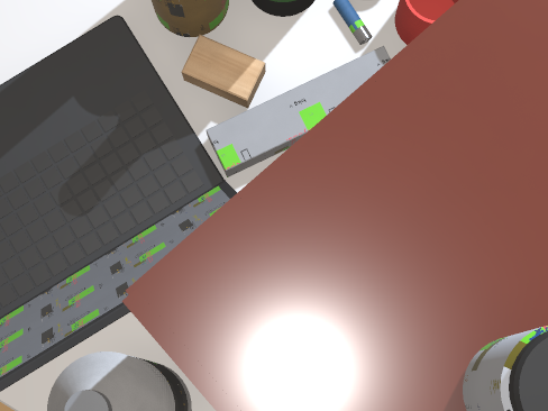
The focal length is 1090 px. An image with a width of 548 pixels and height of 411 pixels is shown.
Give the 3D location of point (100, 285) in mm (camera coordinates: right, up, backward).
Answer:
(-151, -70, -946)

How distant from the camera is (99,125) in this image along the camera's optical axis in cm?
106.2

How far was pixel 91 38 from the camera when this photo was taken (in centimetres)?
107.8

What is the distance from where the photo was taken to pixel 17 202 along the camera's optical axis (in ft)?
3.440

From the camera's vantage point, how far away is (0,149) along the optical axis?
3.474 feet

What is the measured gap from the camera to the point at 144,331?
1.039 m

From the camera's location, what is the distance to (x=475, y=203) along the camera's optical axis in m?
0.647

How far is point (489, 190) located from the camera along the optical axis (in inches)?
25.51

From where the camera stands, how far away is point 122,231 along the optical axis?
1.042 meters

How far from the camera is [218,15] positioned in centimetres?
106.0
